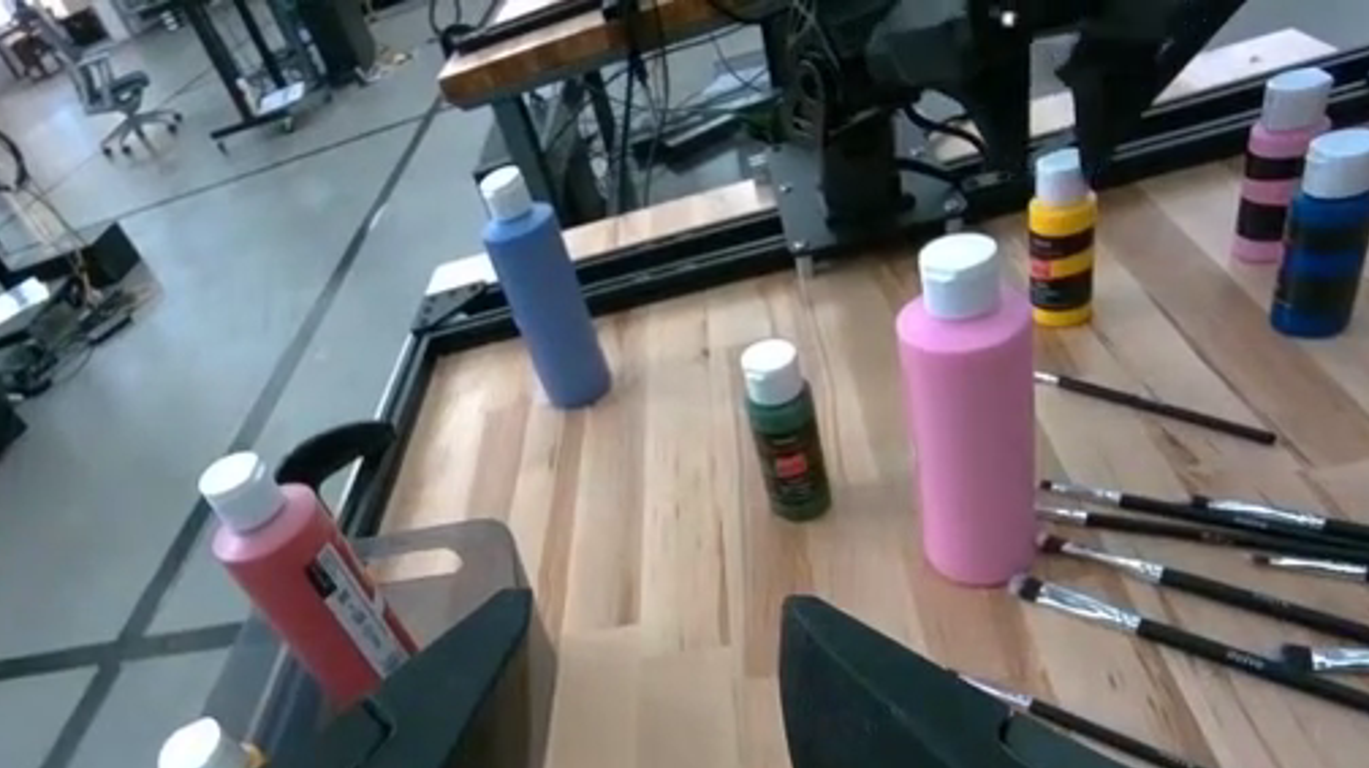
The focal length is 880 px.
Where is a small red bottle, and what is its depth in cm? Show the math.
Location: (283, 552)
Endpoints: (257, 605), (342, 538)
Apparent size = √((342 - 257)² + (605 - 538)²) = 108 px
True size ≈ 4.8 cm
Distance = focal length · true size / apparent size = 880 · 4.8 / 108 = 39.1 cm
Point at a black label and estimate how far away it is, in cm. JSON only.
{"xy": [1261, 226], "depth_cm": 49.8}
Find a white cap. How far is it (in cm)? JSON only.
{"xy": [1345, 153], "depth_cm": 40.1}
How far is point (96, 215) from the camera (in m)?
5.01
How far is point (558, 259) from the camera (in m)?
0.57
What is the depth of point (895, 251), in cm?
65.0
